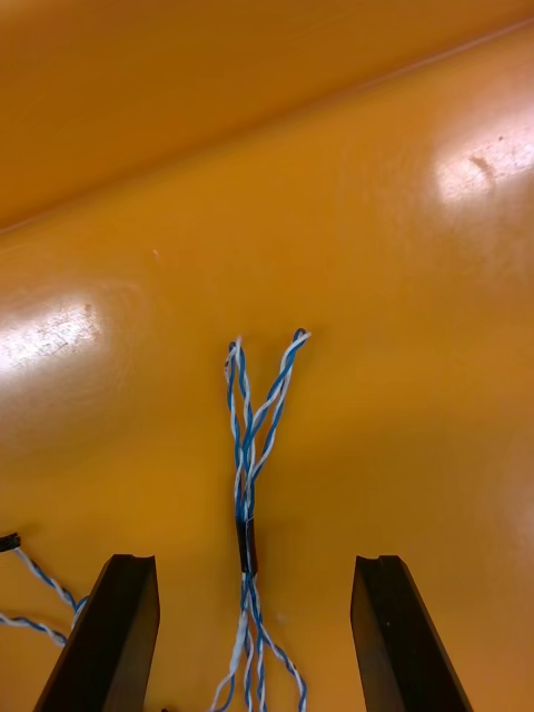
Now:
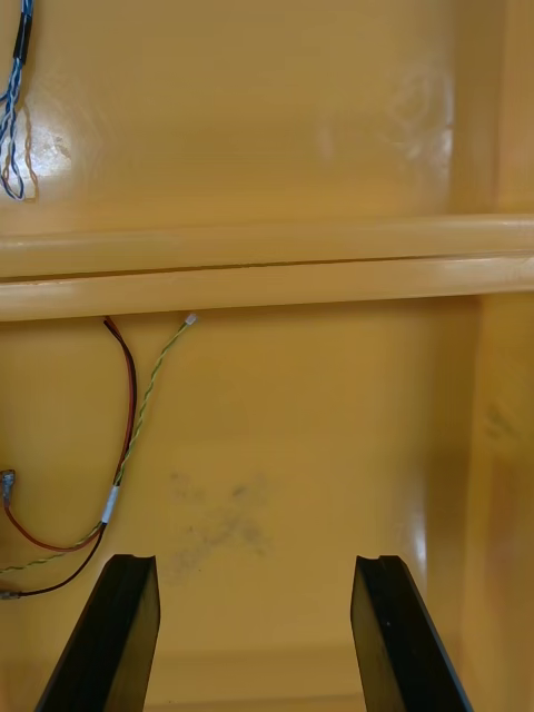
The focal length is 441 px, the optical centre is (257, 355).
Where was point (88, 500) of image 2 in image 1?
out of view
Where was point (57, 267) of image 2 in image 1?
out of view
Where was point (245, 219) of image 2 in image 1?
out of view
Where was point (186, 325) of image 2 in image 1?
out of view
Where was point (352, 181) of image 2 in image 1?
out of view
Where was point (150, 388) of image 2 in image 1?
out of view
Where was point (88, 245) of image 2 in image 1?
out of view
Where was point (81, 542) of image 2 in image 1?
out of view
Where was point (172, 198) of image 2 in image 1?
out of view
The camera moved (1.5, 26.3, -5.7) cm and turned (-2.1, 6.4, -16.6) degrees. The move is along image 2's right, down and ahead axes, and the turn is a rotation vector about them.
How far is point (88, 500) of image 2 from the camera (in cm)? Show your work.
Match in image 1: out of view, so can't triangulate
Depth ~ 25.7 cm
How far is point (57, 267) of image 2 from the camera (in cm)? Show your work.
Match in image 1: out of view, so can't triangulate
Depth ~ 16.8 cm
